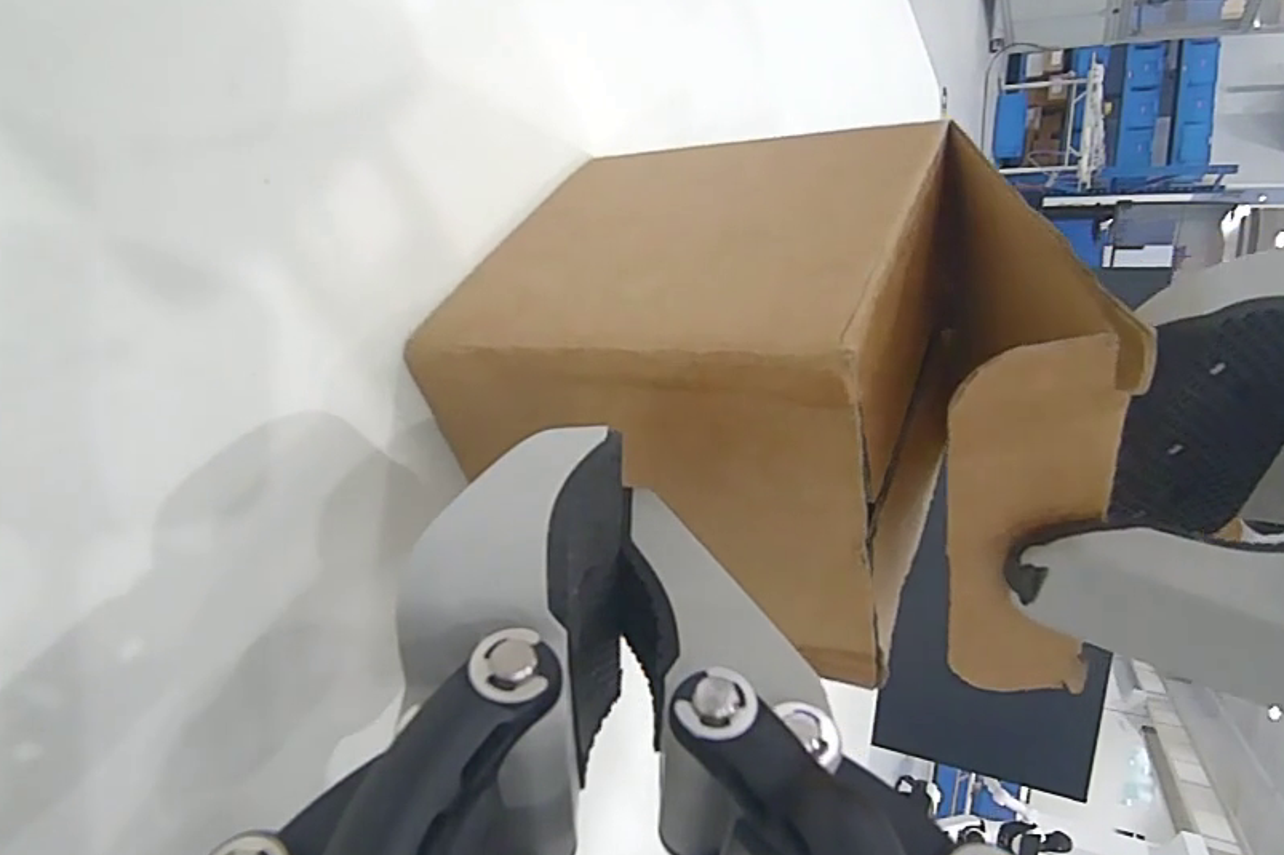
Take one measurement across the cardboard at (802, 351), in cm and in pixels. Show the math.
Physical span ≈ 12.2 cm
Opposite edges: (544, 205), (1097, 519)
Span in pixels = √((1097 − 544)² + (519 − 205)²) = 636 px
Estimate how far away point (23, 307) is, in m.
0.087
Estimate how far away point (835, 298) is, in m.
0.117
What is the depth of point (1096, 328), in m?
0.107
